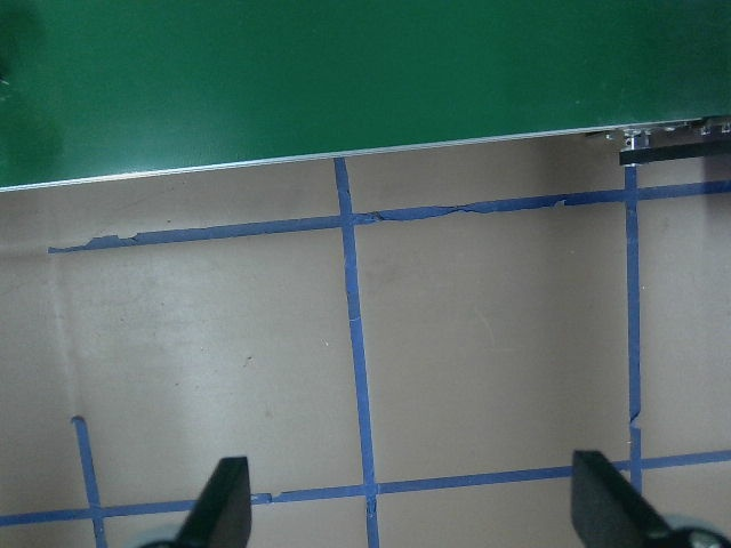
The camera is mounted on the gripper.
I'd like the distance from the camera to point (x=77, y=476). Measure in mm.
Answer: approx. 466 mm
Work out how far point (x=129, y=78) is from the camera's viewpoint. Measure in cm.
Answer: approx. 35.2 cm
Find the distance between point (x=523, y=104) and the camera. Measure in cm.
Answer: approx. 35.8 cm
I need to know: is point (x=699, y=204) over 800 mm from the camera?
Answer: no
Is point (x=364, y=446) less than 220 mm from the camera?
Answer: no
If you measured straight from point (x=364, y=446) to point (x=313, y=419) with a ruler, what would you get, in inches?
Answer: approx. 2.0 in
